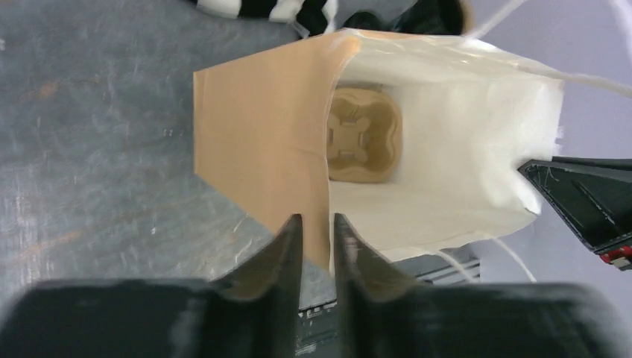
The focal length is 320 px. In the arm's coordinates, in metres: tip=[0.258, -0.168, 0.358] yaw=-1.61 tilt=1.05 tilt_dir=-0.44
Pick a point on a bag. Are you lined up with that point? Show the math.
Bag: pixel (475, 98)
Where the gripper would land if it went straight down: (316, 220)
Error right in the image ≈ 0.188 m
Error up in the image ≈ 0.095 m
Image right, in the arm's axes = (cos(yaw), sin(yaw)) = (cos(-1.61), sin(-1.61)) = (-0.039, -0.999)
Image up, in the arm's axes = (-sin(yaw), cos(yaw)) = (0.999, -0.039)
Move = error right · image right + error up · image up = 0.188 · (-0.039, -0.999) + 0.095 · (0.999, -0.039) = (0.088, -0.192) m
Goal = tip + move = (0.258, -0.168) + (0.088, -0.192) = (0.346, -0.360) m
Length of the move = √(0.088² + (-0.192)²) = 0.211 m
Lined up (within 0.02 m)? 0.211 ≥ 0.02, so no
